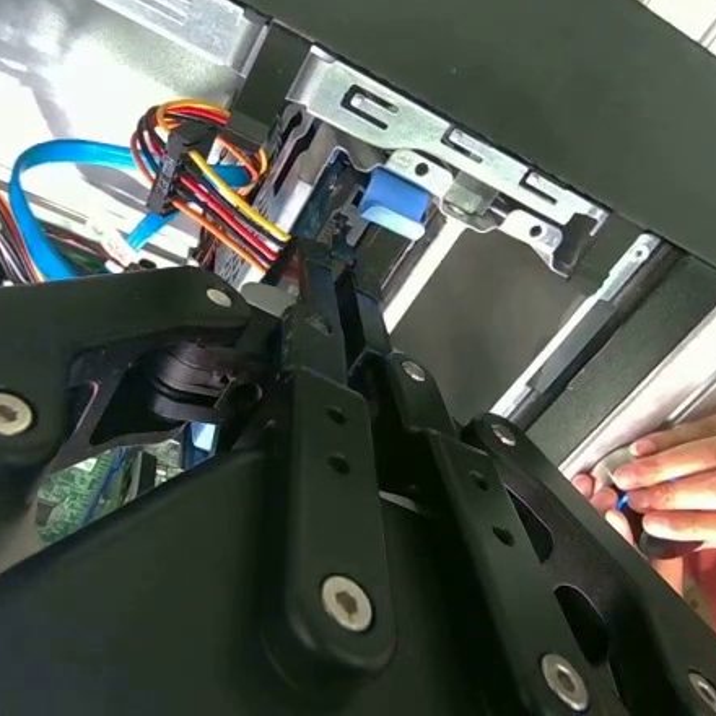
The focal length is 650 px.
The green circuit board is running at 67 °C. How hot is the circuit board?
The circuit board is running at 67 °C.
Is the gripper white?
No, it's black.
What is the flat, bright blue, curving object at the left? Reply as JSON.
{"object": "cable"}
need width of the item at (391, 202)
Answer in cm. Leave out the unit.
1.7
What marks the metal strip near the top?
The silver metal strip has a row of cut-out slots along it.
